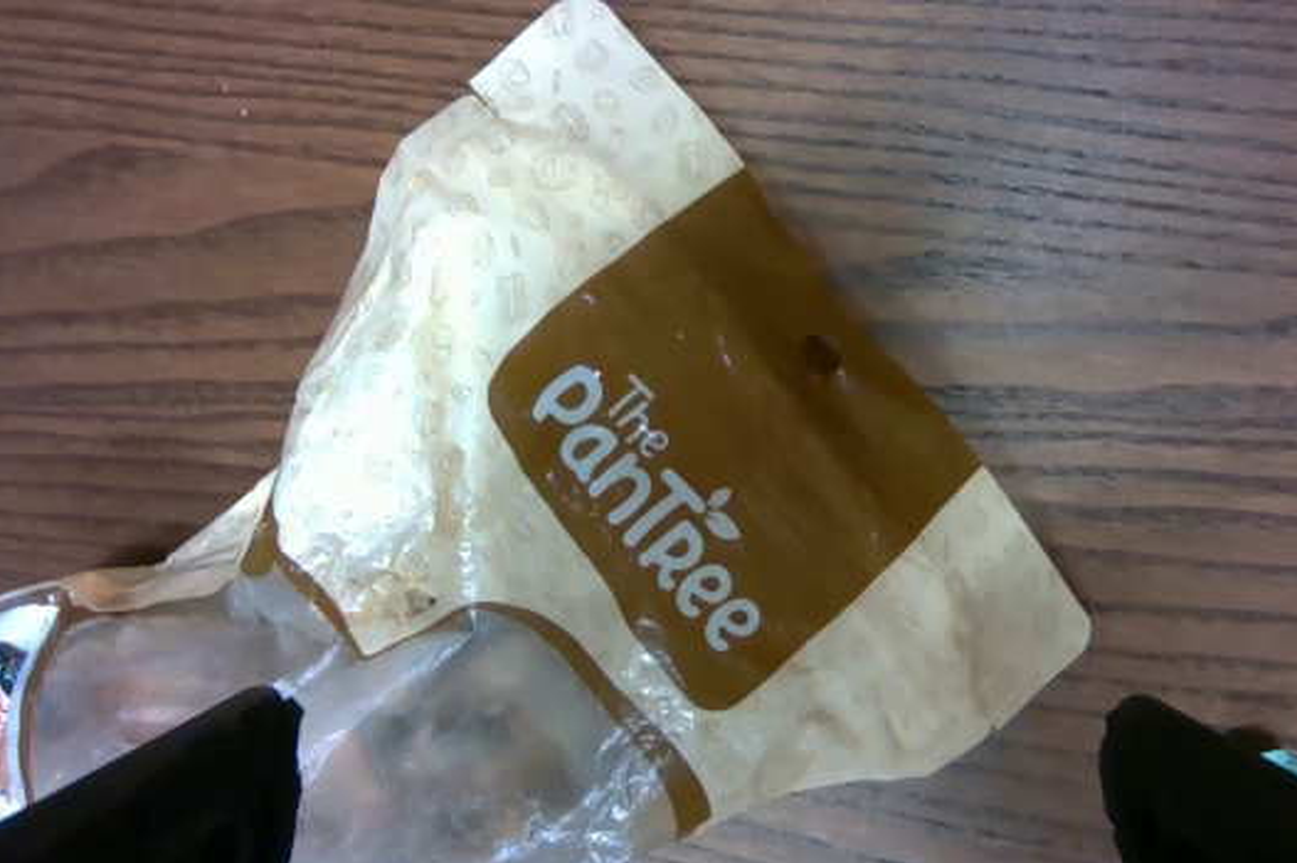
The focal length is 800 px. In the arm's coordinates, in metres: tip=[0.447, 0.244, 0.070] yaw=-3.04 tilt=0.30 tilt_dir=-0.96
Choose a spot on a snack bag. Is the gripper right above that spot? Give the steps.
Snack bag: at (632, 578)
Going straight down, the gripper lands at: (757, 605)
Error right in the image ~ -0.022 m
Error up in the image ~ 0.005 m
Image right, in the arm's axes = (cos(yaw), sin(yaw)) = (cos(-3.04), sin(-3.04)) = (-0.995, -0.101)
Image up, in the arm's axes = (-sin(yaw), cos(yaw)) = (0.101, -0.995)
Move = error right * image right + error up * image up = -0.022 * (-0.995, -0.101) + 0.005 * (0.101, -0.995) = (0.022, -0.003) m
Goal = tip + move = (0.447, 0.244) + (0.022, -0.003) = (0.469, 0.241) m
Length of the move = sqrt(0.022**2 + (-0.003)**2) = 0.022 m
Lined up (within 0.02 m)? 0.022 >= 0.02, so no
